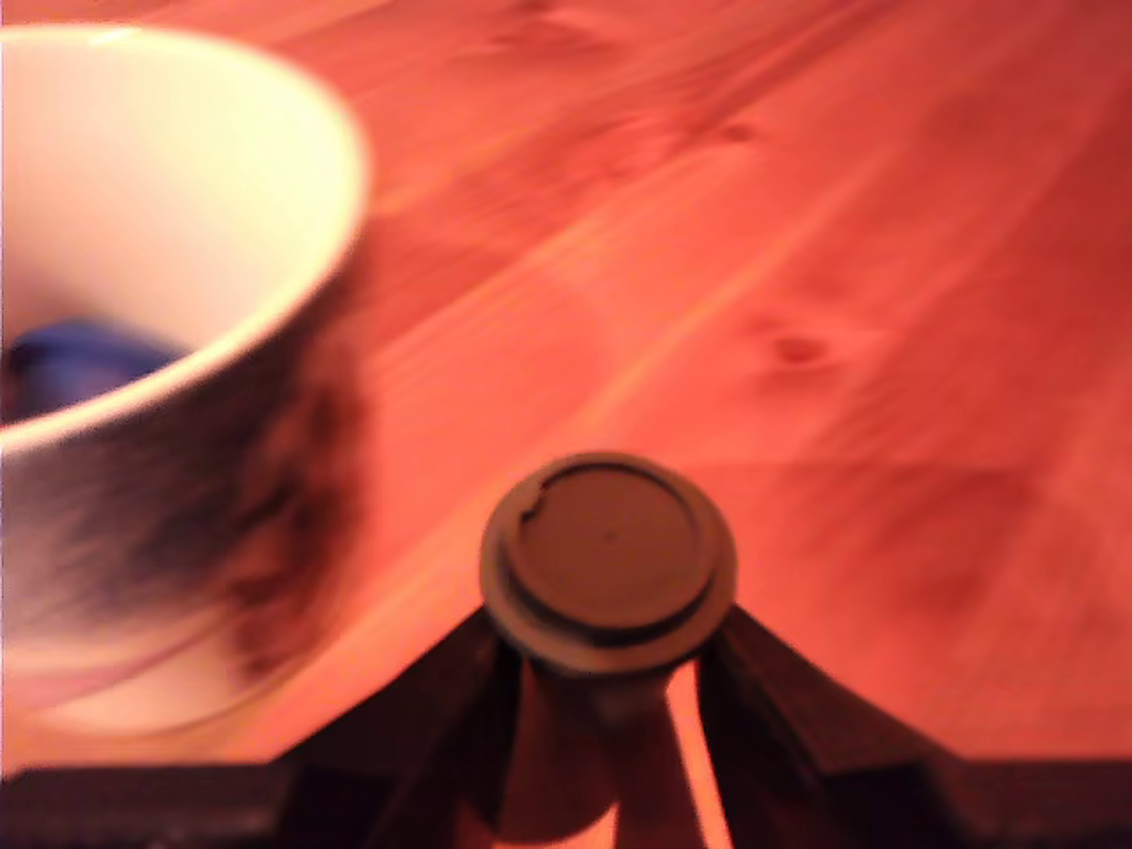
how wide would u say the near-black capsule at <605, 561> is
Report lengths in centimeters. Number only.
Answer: 3
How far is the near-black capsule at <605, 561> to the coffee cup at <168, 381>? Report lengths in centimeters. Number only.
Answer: 5
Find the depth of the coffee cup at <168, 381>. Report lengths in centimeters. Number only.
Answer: 8
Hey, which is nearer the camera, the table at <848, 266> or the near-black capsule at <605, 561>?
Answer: near-black capsule
